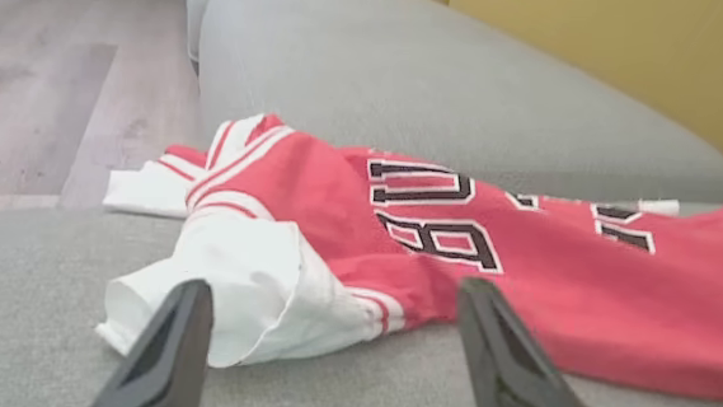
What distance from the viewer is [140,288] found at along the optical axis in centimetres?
20.6

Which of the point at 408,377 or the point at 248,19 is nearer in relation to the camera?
the point at 408,377

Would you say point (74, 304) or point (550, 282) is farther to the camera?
point (550, 282)

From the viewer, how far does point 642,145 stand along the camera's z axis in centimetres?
67.4

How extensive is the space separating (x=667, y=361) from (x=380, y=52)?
0.63m

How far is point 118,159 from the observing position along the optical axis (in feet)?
4.26

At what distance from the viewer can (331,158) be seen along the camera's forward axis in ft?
1.10

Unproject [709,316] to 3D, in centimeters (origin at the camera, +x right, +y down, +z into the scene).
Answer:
(14.7, 4.8, 26.4)

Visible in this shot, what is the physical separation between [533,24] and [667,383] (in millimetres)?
1093

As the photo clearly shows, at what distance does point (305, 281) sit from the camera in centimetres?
21.8

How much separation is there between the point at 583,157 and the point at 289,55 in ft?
1.25

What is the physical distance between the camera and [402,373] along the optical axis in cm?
23.4

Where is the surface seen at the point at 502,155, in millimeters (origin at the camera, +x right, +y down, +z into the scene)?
(136, -45, 611)

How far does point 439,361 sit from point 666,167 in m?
0.52

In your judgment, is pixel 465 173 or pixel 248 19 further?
pixel 248 19

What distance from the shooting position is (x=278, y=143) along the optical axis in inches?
13.01

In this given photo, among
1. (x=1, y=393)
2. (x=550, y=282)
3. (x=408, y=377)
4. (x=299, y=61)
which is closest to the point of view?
(x=1, y=393)

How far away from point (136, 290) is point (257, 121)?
187mm

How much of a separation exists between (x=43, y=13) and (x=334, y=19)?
1.95m

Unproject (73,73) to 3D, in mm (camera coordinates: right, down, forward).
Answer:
(-838, -379, 1796)

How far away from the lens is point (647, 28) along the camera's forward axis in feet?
3.06

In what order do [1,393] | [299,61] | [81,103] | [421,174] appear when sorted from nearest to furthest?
[1,393] < [421,174] < [299,61] < [81,103]

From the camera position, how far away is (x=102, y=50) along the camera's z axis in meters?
2.06
